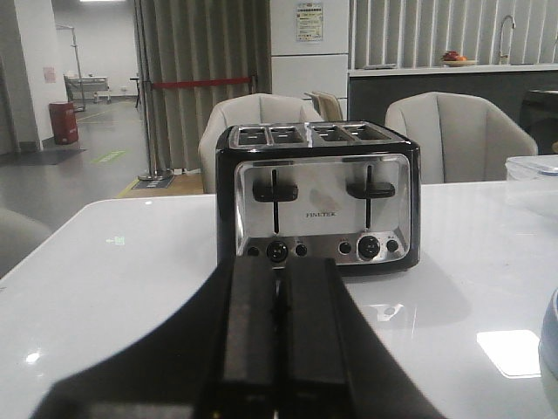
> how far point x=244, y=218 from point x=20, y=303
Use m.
Approximately 0.292 m.
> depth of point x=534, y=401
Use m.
Approximately 0.354 m.
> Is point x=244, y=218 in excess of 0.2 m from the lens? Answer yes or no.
Yes.
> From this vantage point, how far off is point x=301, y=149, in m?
Approximately 0.508 m.
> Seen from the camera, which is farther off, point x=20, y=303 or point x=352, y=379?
Point x=20, y=303.
